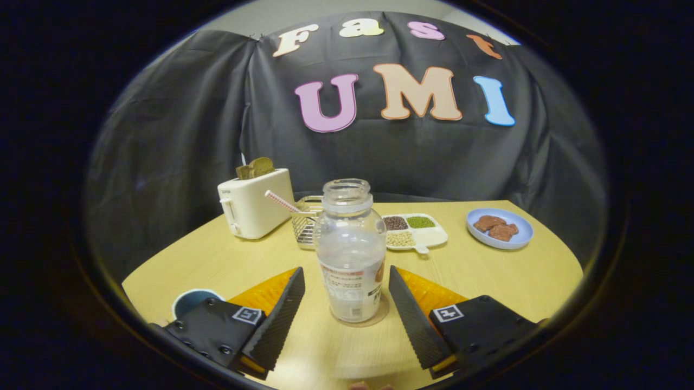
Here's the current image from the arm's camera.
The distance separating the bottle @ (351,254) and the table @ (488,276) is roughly 25.7 cm.
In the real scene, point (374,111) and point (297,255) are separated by 65.6 cm, point to point.
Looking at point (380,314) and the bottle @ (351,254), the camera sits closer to the bottle @ (351,254).
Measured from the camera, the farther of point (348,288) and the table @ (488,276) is the table @ (488,276).
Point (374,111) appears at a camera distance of 63.4 cm.
